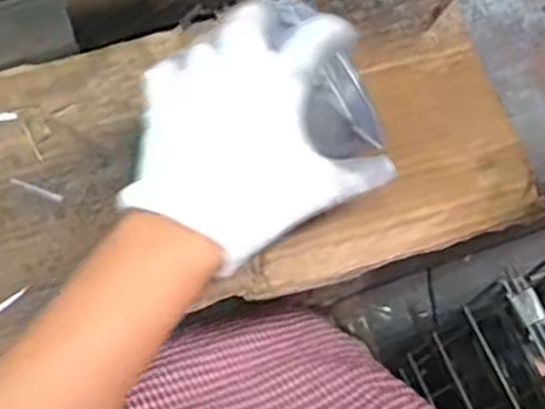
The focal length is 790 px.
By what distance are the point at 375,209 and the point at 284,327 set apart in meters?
0.22

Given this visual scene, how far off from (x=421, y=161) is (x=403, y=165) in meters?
0.01

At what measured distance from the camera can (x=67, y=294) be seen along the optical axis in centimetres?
36.7

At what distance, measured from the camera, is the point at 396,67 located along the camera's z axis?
56.4 cm

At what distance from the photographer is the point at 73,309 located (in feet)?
1.19

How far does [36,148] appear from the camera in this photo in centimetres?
54.5

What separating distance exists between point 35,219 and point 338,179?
0.689ft

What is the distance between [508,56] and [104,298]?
14.32 inches

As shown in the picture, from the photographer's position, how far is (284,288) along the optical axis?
20.12 inches

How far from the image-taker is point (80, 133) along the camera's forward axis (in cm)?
55.1

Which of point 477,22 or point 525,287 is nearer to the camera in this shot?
point 477,22

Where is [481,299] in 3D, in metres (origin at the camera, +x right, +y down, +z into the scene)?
(0.240, 0.110, 0.903)

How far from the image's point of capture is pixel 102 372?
0.36 metres

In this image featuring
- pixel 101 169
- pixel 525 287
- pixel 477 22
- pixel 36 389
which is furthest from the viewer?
pixel 525 287

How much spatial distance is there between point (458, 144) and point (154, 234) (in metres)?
0.25

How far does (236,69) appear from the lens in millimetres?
425

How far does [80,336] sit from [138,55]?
0.28m

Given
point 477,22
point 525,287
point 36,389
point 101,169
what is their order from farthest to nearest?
1. point 525,287
2. point 477,22
3. point 101,169
4. point 36,389

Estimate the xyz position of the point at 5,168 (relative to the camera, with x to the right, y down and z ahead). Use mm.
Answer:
(-180, -24, 538)

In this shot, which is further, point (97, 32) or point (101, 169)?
point (97, 32)

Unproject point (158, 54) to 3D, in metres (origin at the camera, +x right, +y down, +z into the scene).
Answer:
(-0.081, -0.106, 0.579)

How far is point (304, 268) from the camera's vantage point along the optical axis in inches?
20.21
